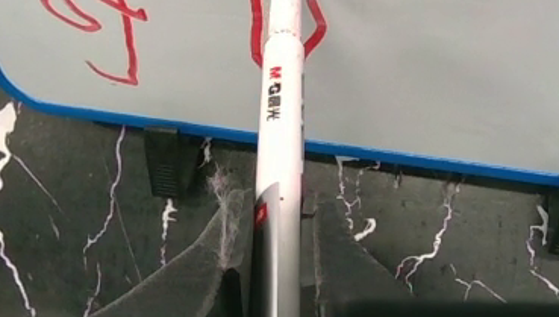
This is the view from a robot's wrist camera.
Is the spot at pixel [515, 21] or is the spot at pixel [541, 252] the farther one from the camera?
The spot at pixel [541, 252].
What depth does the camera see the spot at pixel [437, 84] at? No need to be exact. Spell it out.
Two hundred one millimetres.
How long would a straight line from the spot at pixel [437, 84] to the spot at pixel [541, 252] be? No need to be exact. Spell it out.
Eighty-nine millimetres.
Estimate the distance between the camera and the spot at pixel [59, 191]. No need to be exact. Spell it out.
Two hundred eighty-eight millimetres.
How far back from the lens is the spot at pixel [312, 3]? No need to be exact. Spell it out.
One hundred ninety millimetres.
